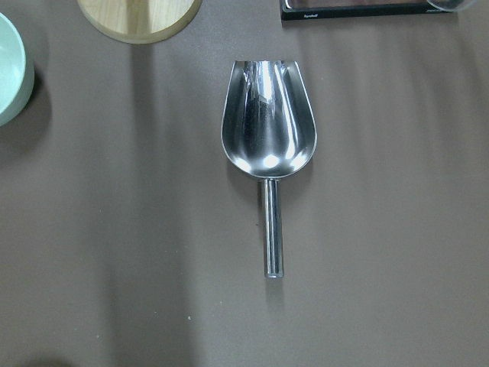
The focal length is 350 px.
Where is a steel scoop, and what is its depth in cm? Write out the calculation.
Position in the image: (268, 137)
Edge pixels: (268, 61), (268, 277)
Size in pixels = 277 − 61 = 216 px
True size ≈ 23.1 cm
Distance = focal length × true size ÷ size in pixels = 350 × 23.1 ÷ 216 = 37.4 cm
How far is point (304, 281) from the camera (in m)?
0.383
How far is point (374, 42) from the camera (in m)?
0.415
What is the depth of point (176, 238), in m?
0.385
